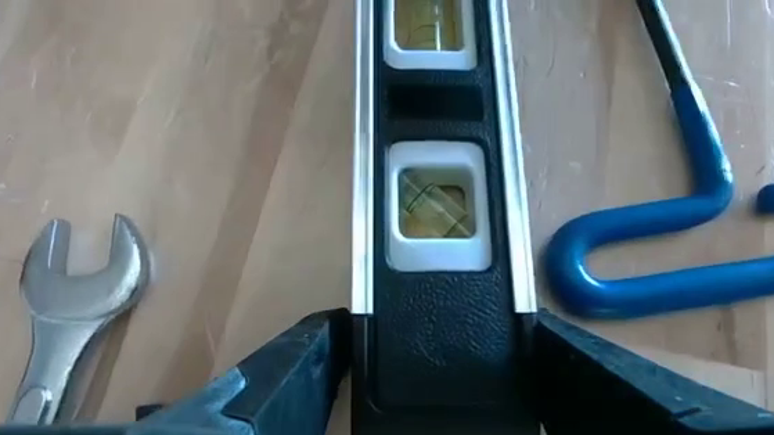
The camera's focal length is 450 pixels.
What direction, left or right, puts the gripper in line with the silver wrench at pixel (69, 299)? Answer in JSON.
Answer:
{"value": "left"}
